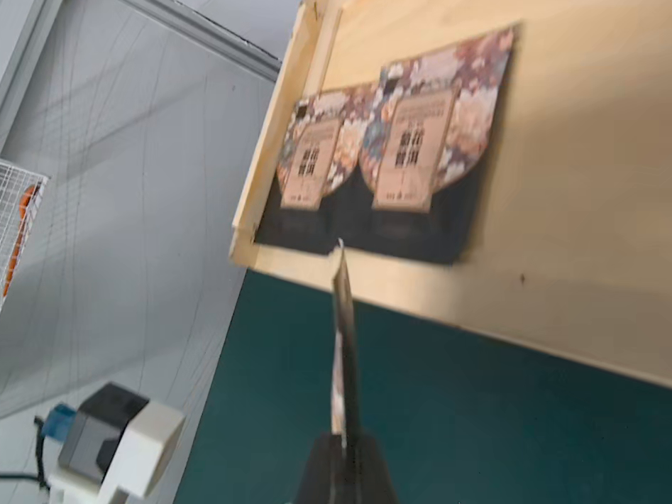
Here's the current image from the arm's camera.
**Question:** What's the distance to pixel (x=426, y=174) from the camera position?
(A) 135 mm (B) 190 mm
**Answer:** B

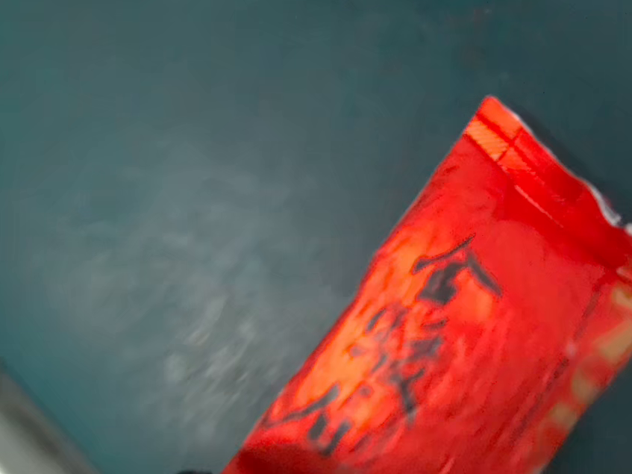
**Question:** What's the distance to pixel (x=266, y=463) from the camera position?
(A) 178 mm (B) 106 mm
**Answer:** B

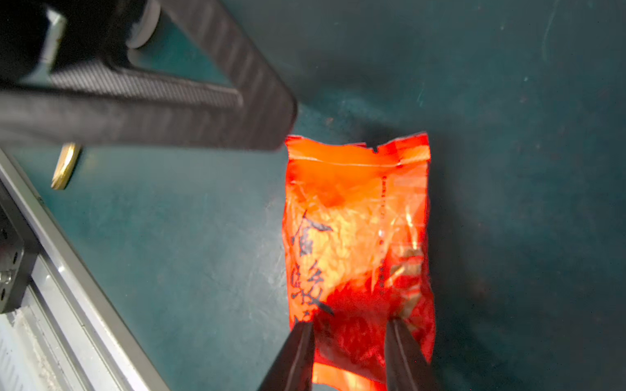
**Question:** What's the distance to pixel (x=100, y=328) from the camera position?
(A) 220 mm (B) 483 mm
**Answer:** A

